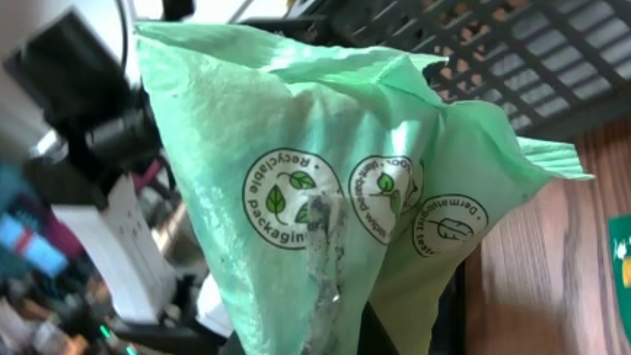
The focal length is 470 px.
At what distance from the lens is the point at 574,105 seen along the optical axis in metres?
0.414

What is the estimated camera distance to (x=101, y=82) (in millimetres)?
352

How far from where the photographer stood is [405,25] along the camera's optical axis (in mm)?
382

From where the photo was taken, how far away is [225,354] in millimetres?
70

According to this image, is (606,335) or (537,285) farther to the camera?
(537,285)

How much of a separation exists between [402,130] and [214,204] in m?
0.034

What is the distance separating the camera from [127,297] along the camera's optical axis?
510 millimetres

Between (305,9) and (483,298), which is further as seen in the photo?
(483,298)

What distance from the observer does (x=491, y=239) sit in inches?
18.19

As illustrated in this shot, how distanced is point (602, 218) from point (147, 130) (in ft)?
1.197

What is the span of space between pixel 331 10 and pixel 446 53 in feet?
0.341

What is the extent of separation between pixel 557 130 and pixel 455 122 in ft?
1.316

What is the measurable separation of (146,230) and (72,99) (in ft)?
0.588

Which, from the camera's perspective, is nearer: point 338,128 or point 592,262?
point 338,128

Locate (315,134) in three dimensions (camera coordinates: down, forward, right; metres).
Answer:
(-0.007, 0.072, 0.000)

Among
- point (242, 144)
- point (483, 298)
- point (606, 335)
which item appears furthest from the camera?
point (483, 298)

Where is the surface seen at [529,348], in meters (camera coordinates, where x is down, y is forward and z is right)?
(0.130, 0.369, 0.163)

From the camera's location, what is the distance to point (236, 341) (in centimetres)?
7.4

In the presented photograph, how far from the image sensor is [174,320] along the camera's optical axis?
1.718 ft

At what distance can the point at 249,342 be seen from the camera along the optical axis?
7.1 cm

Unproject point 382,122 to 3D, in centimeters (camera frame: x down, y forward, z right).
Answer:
(-0.9, 7.9, 1.1)

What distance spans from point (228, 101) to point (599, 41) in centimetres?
38.3

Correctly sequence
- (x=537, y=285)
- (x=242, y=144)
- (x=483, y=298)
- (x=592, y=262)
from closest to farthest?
1. (x=242, y=144)
2. (x=592, y=262)
3. (x=537, y=285)
4. (x=483, y=298)
